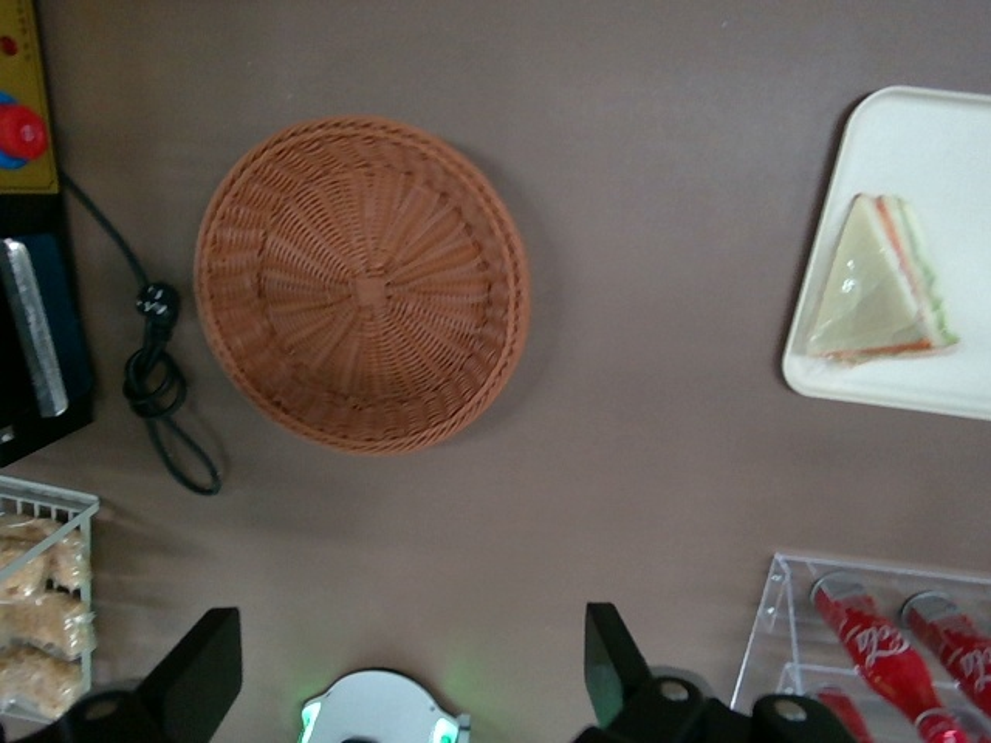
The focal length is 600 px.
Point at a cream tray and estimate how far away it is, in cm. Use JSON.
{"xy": [931, 140], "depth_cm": 49.7}
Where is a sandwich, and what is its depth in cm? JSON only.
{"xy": [883, 287], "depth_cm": 53.2}
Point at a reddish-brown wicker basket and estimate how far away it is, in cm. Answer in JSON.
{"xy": [364, 287], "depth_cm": 55.9}
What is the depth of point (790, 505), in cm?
60.5
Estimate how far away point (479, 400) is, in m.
0.535
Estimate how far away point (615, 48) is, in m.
0.497
